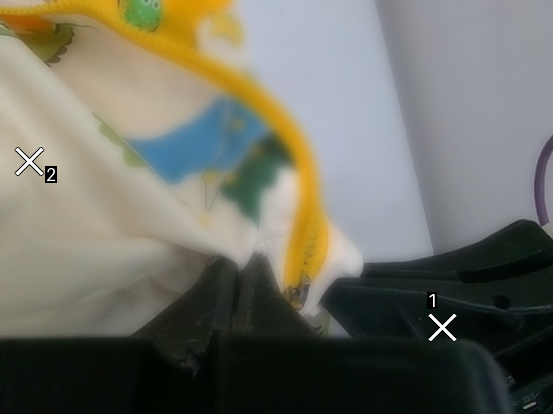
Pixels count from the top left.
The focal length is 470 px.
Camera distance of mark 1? Around 206 millimetres.
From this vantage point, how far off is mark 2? Around 171 millimetres.
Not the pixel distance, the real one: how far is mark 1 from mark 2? Around 183 millimetres.
